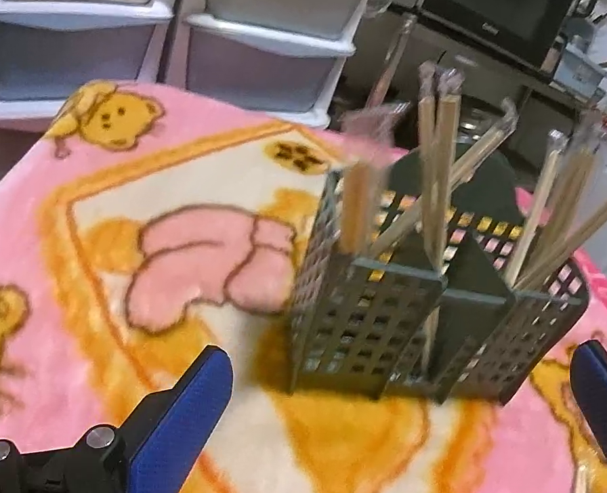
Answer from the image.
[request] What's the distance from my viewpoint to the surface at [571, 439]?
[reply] Approx. 25.9 cm
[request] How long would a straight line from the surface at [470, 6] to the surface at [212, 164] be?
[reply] Approx. 67.1 cm
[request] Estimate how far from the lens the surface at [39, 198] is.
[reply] Approx. 33.3 cm
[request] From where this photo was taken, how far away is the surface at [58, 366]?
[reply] Approx. 21.8 cm
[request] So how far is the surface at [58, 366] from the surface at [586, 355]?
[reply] Approx. 26.5 cm
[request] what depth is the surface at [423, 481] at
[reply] Approx. 21.9 cm
